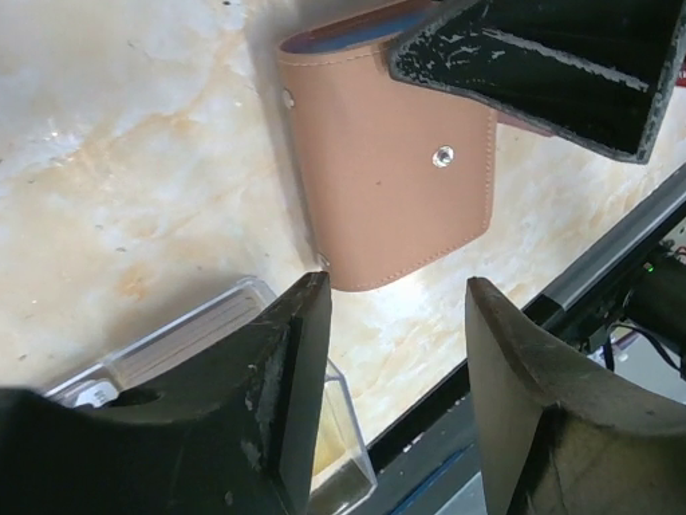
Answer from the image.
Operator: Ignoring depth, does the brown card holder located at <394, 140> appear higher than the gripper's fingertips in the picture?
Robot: Yes.
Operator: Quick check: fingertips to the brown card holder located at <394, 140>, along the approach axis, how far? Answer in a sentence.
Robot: I'd say 2.9 inches.
